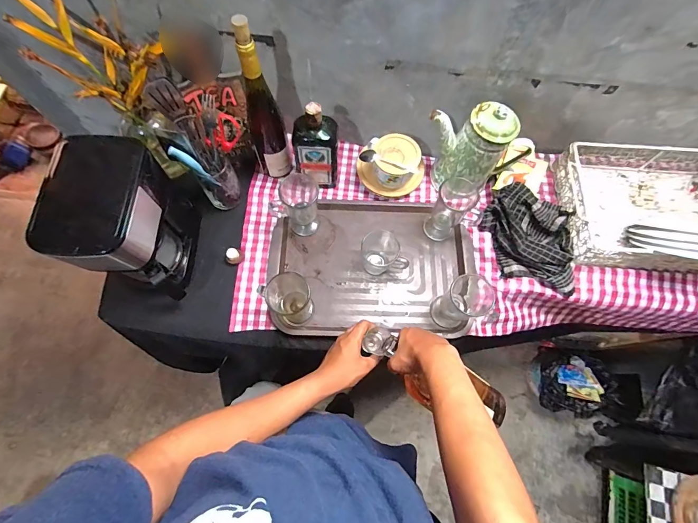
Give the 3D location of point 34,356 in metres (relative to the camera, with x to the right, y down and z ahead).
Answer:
(-1.256, 0.378, 1.352)

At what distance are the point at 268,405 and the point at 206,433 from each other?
3.21 inches

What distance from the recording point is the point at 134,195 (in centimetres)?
51.0

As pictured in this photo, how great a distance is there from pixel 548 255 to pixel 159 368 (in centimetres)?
135.9

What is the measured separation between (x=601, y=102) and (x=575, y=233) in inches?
10.50

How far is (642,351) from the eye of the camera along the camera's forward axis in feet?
3.551

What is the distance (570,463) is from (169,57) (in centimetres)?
179.5

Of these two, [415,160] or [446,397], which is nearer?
[446,397]

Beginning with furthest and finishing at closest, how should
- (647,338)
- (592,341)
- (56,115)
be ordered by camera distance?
(592,341) → (647,338) → (56,115)

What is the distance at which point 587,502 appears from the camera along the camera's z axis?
1.275 metres

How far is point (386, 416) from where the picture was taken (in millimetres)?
1337

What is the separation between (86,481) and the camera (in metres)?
0.250

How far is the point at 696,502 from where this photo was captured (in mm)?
873

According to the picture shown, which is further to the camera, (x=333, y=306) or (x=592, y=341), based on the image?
(x=592, y=341)

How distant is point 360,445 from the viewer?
46.3cm

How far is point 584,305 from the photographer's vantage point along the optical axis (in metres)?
0.725

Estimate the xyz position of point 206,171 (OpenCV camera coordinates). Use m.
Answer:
(-0.282, -0.178, 0.665)

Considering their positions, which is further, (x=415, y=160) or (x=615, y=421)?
(x=615, y=421)

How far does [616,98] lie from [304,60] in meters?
0.614

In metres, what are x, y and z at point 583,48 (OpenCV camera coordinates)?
(0.397, -0.362, 0.576)

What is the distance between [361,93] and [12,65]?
78.2 centimetres

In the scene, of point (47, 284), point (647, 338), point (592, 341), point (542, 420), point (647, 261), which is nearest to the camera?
point (647, 261)

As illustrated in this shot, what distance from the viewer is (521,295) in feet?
2.350
